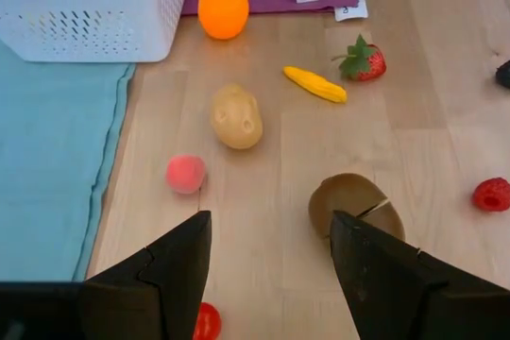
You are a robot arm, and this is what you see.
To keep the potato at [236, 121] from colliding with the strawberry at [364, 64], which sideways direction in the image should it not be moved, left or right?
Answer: right
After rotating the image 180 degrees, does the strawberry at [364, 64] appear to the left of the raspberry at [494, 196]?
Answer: no
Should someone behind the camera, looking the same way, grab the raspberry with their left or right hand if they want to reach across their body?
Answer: left
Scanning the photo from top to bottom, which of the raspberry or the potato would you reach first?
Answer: the potato
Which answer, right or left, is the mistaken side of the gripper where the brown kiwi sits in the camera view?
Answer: left
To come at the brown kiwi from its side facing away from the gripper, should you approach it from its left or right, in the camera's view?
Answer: right
